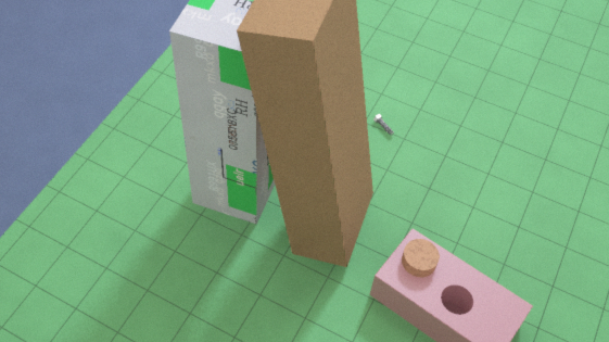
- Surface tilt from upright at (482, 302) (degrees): 90
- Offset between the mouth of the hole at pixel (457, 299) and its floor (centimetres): 3.1
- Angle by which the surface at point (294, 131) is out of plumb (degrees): 0
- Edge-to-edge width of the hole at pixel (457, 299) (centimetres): 2.4
